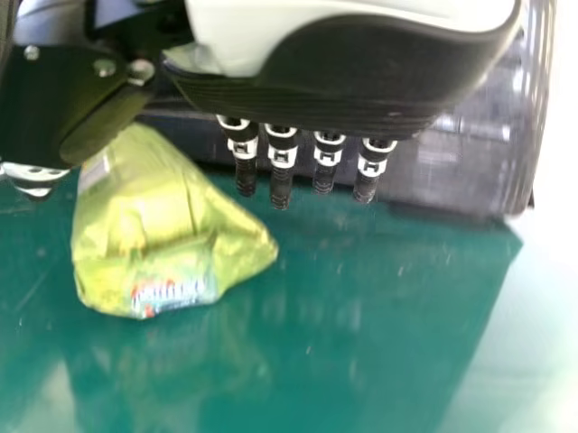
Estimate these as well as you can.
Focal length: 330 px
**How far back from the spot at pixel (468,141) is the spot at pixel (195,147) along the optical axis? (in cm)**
8.0 cm

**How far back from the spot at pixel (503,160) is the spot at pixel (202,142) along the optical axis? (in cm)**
8.2 cm

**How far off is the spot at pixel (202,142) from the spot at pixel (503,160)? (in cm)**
21.3 cm

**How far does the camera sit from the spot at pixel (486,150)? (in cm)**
17.2 cm

